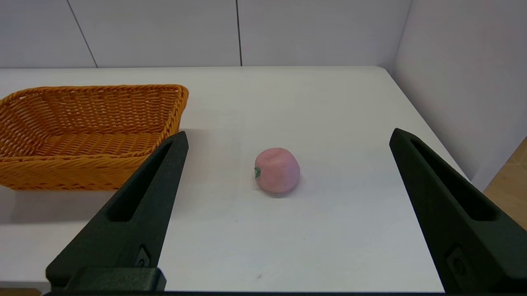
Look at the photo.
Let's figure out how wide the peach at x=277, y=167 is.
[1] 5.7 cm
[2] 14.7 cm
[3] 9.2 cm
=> 1
